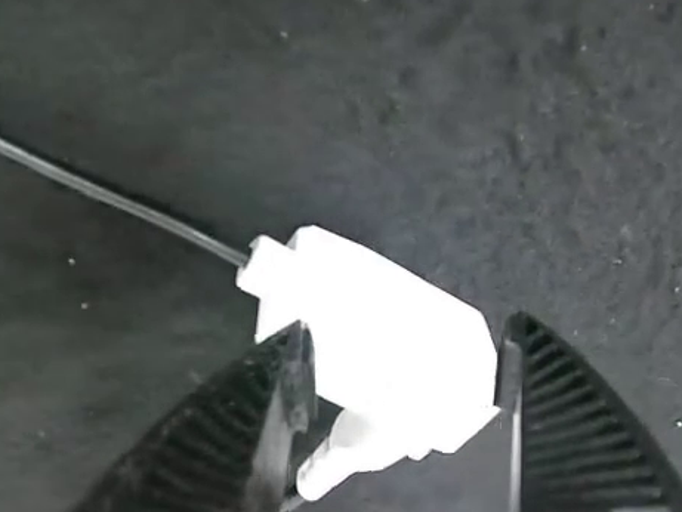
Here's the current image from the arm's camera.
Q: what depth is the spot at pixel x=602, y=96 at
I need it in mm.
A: 132 mm.
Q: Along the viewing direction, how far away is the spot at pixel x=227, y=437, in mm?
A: 99 mm.
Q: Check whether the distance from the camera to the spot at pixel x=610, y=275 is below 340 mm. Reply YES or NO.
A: YES.
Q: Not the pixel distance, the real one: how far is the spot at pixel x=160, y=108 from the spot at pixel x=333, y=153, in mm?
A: 33 mm.
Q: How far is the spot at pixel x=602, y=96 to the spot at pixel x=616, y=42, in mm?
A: 11 mm.
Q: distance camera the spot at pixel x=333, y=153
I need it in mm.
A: 132 mm.
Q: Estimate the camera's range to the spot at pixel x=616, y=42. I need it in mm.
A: 126 mm.
